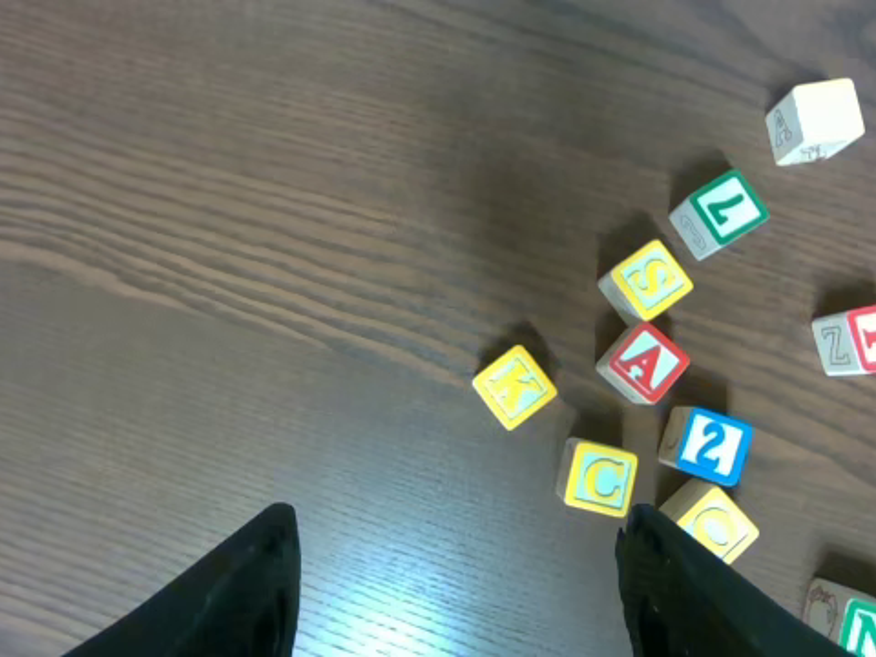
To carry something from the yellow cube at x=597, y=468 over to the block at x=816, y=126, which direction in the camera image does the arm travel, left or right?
Right.
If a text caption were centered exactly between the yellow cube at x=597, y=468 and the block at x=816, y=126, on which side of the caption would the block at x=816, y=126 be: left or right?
Right.
